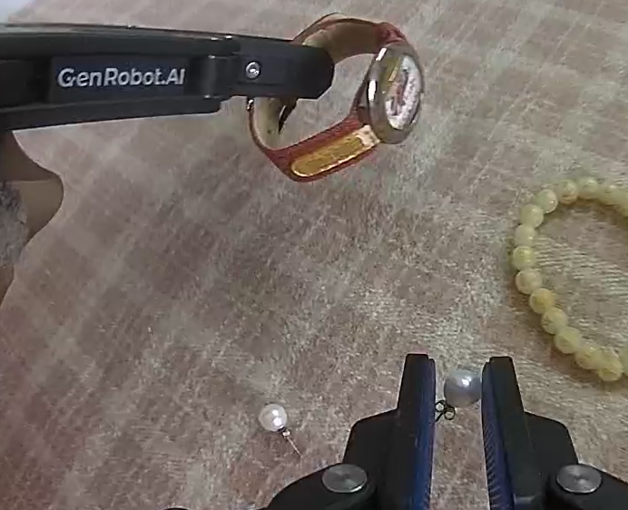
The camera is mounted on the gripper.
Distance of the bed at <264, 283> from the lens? roughly 19.4 centimeters
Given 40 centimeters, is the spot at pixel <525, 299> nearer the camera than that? yes
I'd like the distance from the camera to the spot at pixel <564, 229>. roughly 16.6 centimeters
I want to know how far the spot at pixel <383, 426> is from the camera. roughly 9.2 centimeters
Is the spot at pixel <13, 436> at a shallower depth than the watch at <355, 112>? no
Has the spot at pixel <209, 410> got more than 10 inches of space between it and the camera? no
